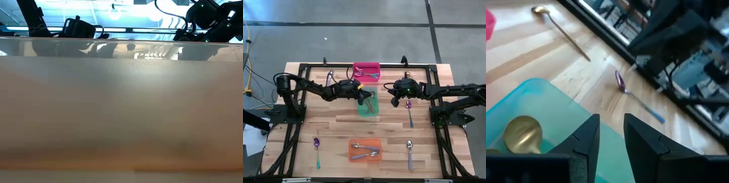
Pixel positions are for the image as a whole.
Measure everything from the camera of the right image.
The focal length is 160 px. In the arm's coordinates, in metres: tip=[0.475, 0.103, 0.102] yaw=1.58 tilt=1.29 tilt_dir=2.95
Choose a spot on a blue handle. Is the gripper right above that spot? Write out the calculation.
Blue handle: pixel (656, 115)
Going straight down, the gripper lands at: (547, 180)
Offset right in the picture ≈ 0.225 m
Offset up in the picture ≈ 0.200 m
Picture right, in the arm's axes = (cos(yaw), sin(yaw)) = (cos(1.58), sin(1.58)) = (-0.009, 1.000)
Picture up, in the arm's axes = (-sin(yaw), cos(yaw)) = (-1.000, -0.009)
Move = offset right * picture right + offset up * picture up = 0.225 * (-0.009, 1.000) + 0.200 * (-1.000, -0.009) = (-0.202, 0.223) m
Target = tip + move = (0.475, 0.103) + (-0.202, 0.223) = (0.273, 0.326) m
Distance to move = sqrt((-0.202)^2 + 0.223^2) = 0.301 m
Lined up (within 0.02 m)? 0.301 >= 0.02, so no
